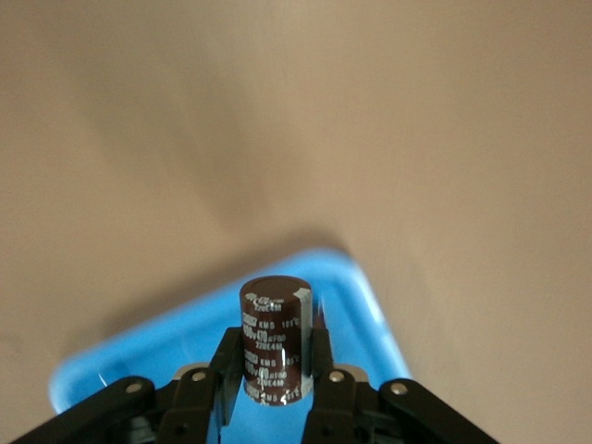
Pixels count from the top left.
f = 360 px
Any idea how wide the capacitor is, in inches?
Just about 1.0 inches.
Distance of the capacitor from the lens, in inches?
Around 5.3 inches.
